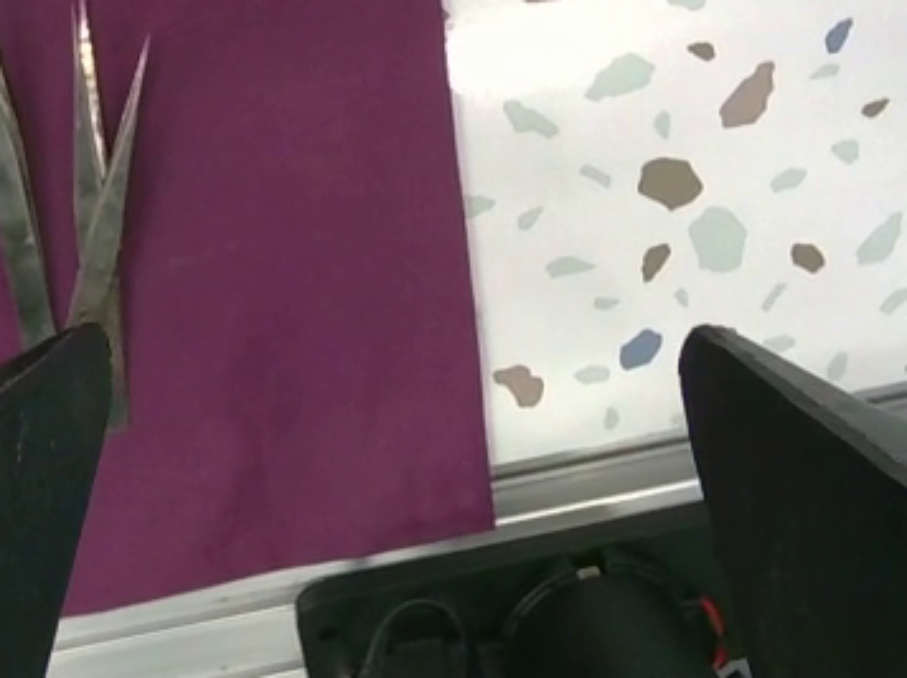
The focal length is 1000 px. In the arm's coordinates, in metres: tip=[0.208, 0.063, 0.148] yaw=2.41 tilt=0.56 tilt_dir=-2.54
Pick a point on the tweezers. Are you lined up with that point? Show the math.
Tweezers: at (97, 166)
Where the gripper would land: (326, 134)
Offset right in the picture: about -0.060 m
Offset up in the picture: about -0.005 m
Picture right, in the arm's axes = (cos(yaw), sin(yaw)) = (cos(2.41), sin(2.41)) = (-0.744, 0.668)
Picture up, in the arm's axes = (-sin(yaw), cos(yaw)) = (-0.668, -0.744)
Move = offset right * picture right + offset up * picture up = -0.060 * (-0.744, 0.668) + (-0.005) * (-0.668, -0.744) = (0.048, -0.036) m
Target = tip + move = (0.208, 0.063) + (0.048, -0.036) = (0.256, 0.027) m
Length of the move = sqrt(0.048^2 + (-0.036)^2) = 0.060 m
Lined up (within 0.02 m)? 0.060 >= 0.02, so no
